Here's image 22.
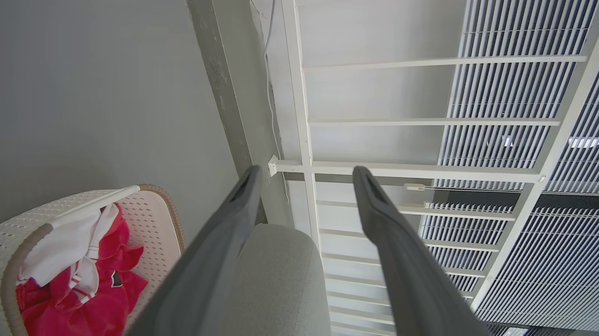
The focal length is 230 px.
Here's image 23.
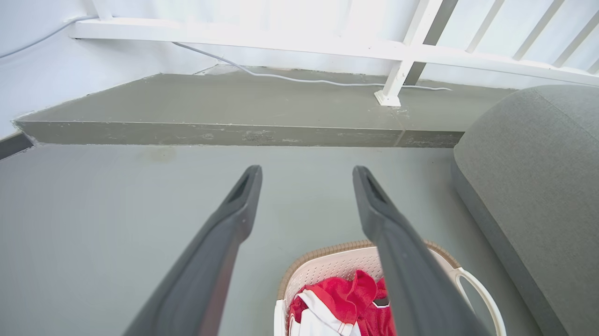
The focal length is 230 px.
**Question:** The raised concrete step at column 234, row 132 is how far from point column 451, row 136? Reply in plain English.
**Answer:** Just about 66.0 centimeters.

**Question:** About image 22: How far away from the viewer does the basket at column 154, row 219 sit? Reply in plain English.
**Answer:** It's 41.3 centimeters away.

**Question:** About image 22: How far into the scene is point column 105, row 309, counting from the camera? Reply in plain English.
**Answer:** The camera is 35.5 centimeters from point column 105, row 309.

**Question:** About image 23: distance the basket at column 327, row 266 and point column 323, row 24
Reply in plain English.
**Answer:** Straight line: 77.1 centimeters.

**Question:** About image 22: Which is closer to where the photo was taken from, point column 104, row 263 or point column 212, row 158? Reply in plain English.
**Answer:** Point column 104, row 263 is closer.

